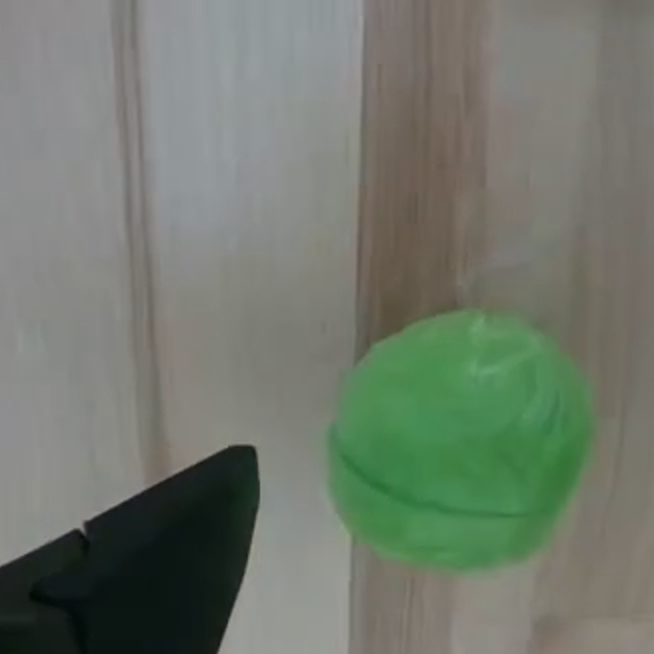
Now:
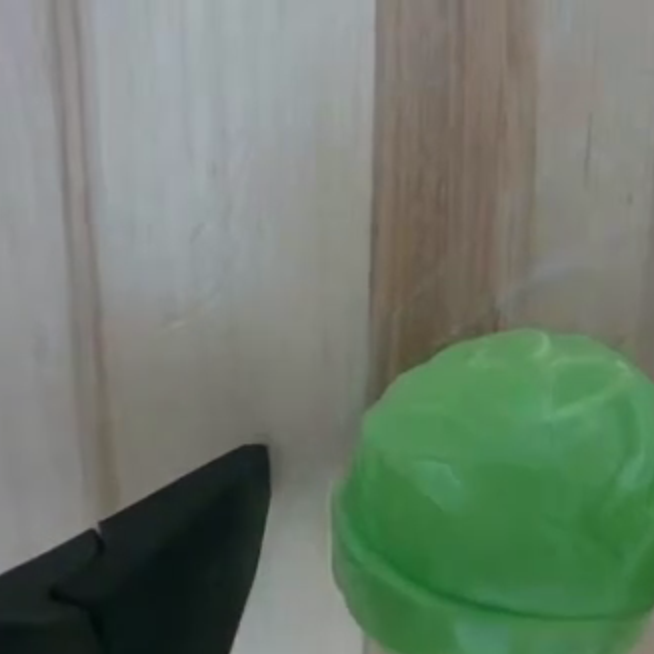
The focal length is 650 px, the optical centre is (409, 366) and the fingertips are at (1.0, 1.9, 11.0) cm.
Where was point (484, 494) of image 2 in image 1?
[426, 426]
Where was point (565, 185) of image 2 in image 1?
[508, 190]
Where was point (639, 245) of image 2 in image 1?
[567, 237]
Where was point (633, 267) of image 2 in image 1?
[563, 256]
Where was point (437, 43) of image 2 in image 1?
[409, 80]
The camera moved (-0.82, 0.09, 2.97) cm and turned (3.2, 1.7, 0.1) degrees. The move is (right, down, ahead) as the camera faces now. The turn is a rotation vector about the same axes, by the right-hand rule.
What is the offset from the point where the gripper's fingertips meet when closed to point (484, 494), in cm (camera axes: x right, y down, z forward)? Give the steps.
In image 1: (426, 426)
Lens distortion: small
Without the rotation = (426, 426) rotated by (-3.2, -1.7, -0.1) degrees = (407, 463)
Shift in x = 407 - 484 = -77 px
Pixels from centre = 407 - 409 = -2 px
Depth = (focal length * move right - pixels from centre * move ahead) / shift = (650 * (-0.82) - (-2) * 2.97) / (-77) = (-533 - (-5.94)) / (-77) = -527.06 / (-77) = 6.8 cm
Right of the camera = (x - centre x) * depth / focal length = (484 - 409) * 6.8 / 650 = 0.8 cm
Down from the camera = (y - centre y) * depth / focal length = (494 - 366) * 6.8 / 650 = 1.3 cm
Offset = (right, down, depth) - fingertips = (0.8, 1.3, 6.8) - (1.0, 1.9, 11.0) = (-0.2, -0.6, -4.2) cm
Between the fingers? no
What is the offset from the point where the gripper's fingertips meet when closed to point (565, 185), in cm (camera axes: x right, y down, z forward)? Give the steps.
In image 1: (508, 190)
Lens distortion: small
Without the rotation = (508, 190) rotated by (-3.2, -1.7, -0.1) degrees = (487, 229)
Shift in x = 487 - 565 = -78 px
Pixels from centre = 487 - 409 = 78 px
Depth = (focal length * move right - pixels from centre * move ahead) / shift = (650 * (-0.82) - 78 * 2.97) / (-78) = (-533 - 231.66) / (-78) = -764.66 / (-78) = 9.8 cm
Right of the camera = (x - centre x) * depth / focal length = (565 - 409) * 9.8 / 650 = 2.4 cm
Down from the camera = (y - centre y) * depth / focal length = (185 - 366) * 9.8 / 650 = -2.7 cm
Offset = (right, down, depth) - fingertips = (2.4, -2.7, 9.8) - (1.0, 1.9, 11.0) = (1.4, -4.6, -1.2) cm
Between the fingers? no
